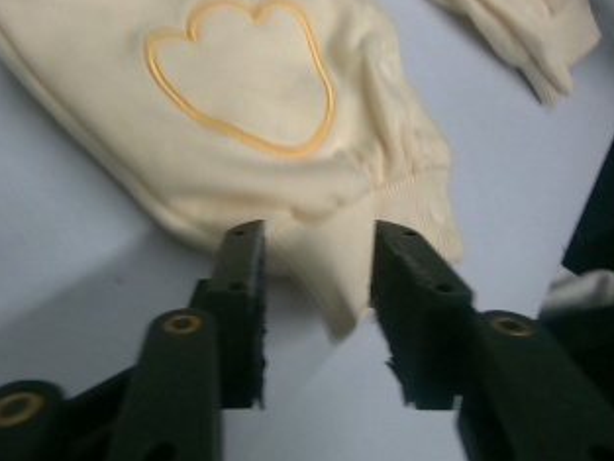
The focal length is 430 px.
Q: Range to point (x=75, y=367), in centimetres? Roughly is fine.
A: Point (x=75, y=367) sits about 10 cm away.
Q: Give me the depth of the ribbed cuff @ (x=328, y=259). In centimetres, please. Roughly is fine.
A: 11 cm.
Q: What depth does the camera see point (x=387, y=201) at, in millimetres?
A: Its depth is about 144 mm.
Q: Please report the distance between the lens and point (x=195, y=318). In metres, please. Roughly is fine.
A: Depth: 0.07 m.
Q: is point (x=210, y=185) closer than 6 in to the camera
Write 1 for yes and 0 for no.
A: 1
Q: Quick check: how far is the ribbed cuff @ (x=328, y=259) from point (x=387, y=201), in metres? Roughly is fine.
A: It comes to 0.04 m.
